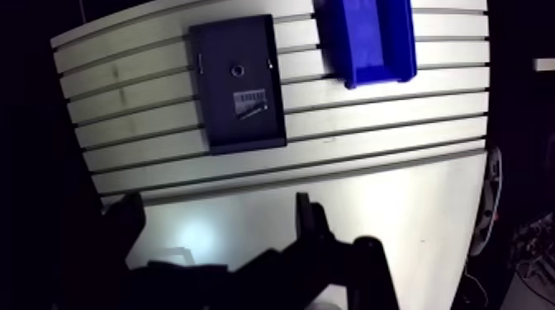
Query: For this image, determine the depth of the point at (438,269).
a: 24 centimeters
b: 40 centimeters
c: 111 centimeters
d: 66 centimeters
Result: d
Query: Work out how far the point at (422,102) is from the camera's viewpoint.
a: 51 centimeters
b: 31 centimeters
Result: a
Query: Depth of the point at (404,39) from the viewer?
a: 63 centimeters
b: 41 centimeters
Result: b
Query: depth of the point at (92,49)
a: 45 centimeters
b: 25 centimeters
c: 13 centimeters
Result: a
